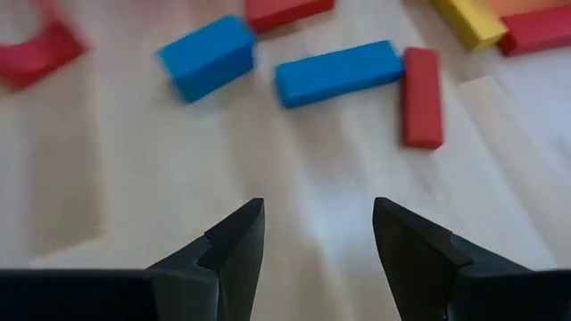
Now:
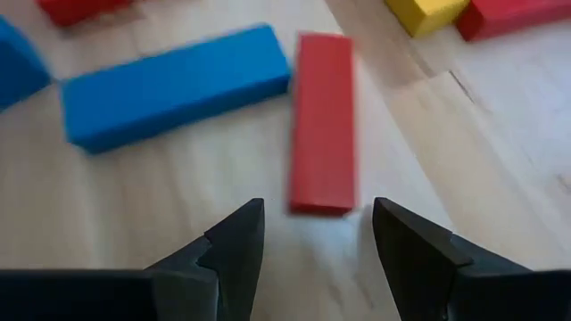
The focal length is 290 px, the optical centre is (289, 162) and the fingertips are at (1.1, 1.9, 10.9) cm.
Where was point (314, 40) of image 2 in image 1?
[416, 51]
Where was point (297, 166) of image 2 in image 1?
[410, 120]
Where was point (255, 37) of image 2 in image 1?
[380, 47]
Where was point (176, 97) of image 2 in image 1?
[342, 79]
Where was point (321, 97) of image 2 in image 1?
[422, 84]
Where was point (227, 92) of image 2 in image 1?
[369, 78]
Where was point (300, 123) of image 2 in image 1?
[408, 96]
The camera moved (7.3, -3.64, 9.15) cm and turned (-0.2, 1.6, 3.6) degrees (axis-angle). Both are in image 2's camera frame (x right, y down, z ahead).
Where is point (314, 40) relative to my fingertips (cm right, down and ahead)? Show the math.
Match in image 1: (416, 51)
Lens distortion: small
Without the rotation = (416, 51) rotated by (0.2, -1.6, -3.6) degrees = (399, 44)
Disparity in x = 399 - 314 = 85 px
Pixels from centre = 399 - 289 = 110 px
Depth = (focal length · move right - pixels from centre · move ahead) / disparity = (290 · 7.3 - 110 · 9.15) / 85 = (2117 - 1006.5) / 85 = 1110.5 / 85 = 13.1 cm
Right of the camera = (x - centre x) · depth / focal length = (314 - 289) · 13.1 / 290 = 1.1 cm
Down from the camera = (y - centre y) · depth / focal length = (40 - 162) · 13.1 / 290 = -5.5 cm
Offset = (right, down, depth) - fingertips = (1.1, -5.5, 13.1) - (1.1, 1.9, 10.9) = (0.0, -7.4, 2.2) cm
Would the fingertips close on that exact spot? no
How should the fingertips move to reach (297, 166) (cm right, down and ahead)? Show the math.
Match in image 1: (410, 120)
Lens distortion: small
Without the rotation = (410, 120) rotated by (0.2, -1.6, -3.6) degrees = (398, 112)
Disparity in x = 398 - 297 = 101 px
Pixels from centre = 398 - 289 = 109 px
Depth = (focal length · move right - pixels from centre · move ahead) / disparity = (290 · 7.3 - 109 · 9.15) / 101 = (2117 - 997.35) / 101 = 1119.65 / 101 = 11.1 cm
Right of the camera = (x - centre x) · depth / focal length = (297 - 289) · 11.1 / 290 = 0.3 cm
Down from the camera = (y - centre y) · depth / focal length = (166 - 162) · 11.1 / 290 = 0.2 cm
Offset = (right, down, depth) - fingertips = (0.3, 0.2, 11.1) - (1.1, 1.9, 10.9) = (-0.8, -1.7, 0.2) cm
Would the fingertips close on that exact spot? maybe
